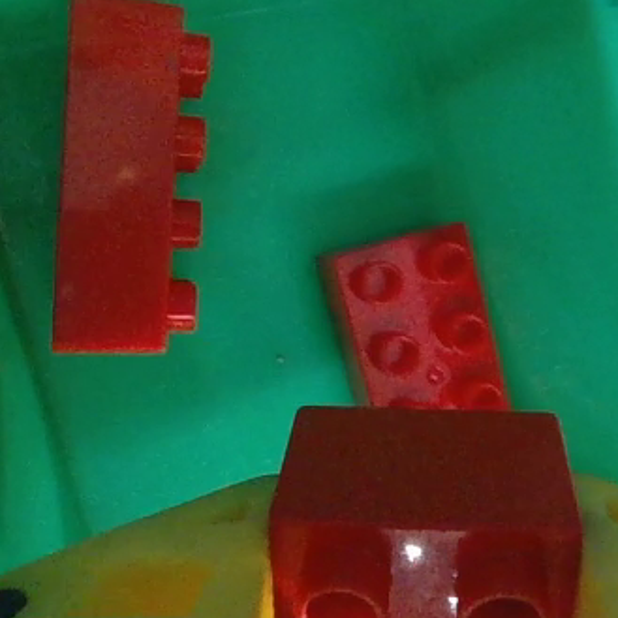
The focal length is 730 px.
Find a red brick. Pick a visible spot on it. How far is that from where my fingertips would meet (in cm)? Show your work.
Where the fingertips would meet: pixel (423, 519), depth ~ 9.3 cm
Red brick: pixel (427, 506), depth ~ 7.4 cm
Forward = object depth - fingertip depth = 7.4 - 9.3 = -1.9 cm
Right of the fingertips ~ 0.0 cm
Down from the fingertips ~ -0.8 cm
Straight-line distance = sqrt(forward**2 + right**2 + down**2) = sqrt((-1.9)**2 + 0.0**2 + (-0.8)**2) = 2.1 cm
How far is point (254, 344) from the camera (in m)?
0.169
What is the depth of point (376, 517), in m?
0.073
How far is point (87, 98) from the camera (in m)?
0.128
